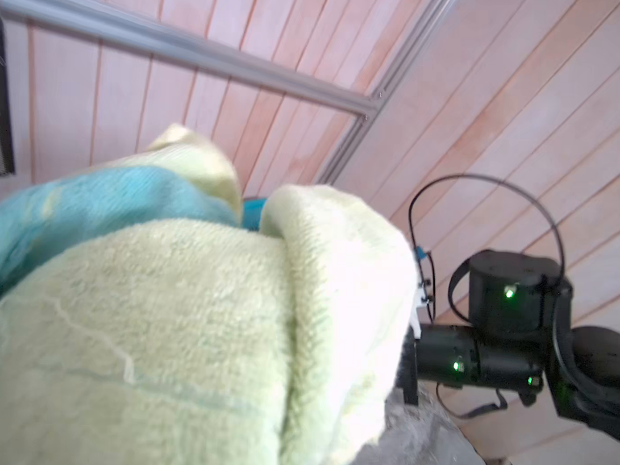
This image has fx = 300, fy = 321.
Estimate, in the real 3D scene, the distance from the point at column 451, row 356 to the point at column 567, row 55. Tell me briefly.
I'd say 594 mm.
Who's closer to the camera, the point at column 518, row 320 or the point at column 144, row 122? Tell me briefly.
The closer one is the point at column 518, row 320.
At what distance from the camera does the point at column 290, row 447 appear? Answer in a sentence.
The camera is 57 mm from the point at column 290, row 447.
